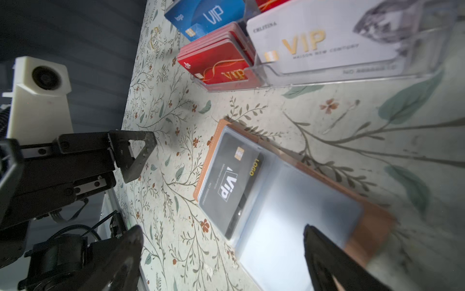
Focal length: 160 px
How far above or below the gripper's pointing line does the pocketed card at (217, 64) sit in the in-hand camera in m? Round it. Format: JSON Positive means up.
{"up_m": 0.08}
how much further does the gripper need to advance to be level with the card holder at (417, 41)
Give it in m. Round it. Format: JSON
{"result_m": 0.03}
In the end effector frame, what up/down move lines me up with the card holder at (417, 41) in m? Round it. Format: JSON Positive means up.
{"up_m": 0.09}
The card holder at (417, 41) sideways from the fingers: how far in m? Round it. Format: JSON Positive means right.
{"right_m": 0.10}
